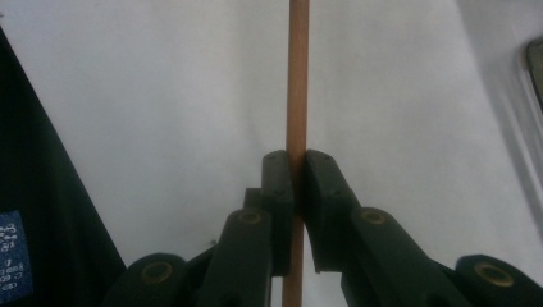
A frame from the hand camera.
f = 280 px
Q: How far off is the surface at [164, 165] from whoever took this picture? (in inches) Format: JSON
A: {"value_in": 5.6}
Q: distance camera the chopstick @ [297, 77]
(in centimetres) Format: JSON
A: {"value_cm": 8.5}
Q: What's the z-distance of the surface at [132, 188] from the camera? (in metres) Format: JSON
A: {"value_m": 0.140}
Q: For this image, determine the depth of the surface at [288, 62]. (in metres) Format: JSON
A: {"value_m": 0.087}
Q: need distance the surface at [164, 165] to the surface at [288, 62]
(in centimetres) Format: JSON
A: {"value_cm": 8.8}
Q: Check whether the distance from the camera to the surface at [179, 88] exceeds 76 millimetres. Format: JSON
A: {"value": true}
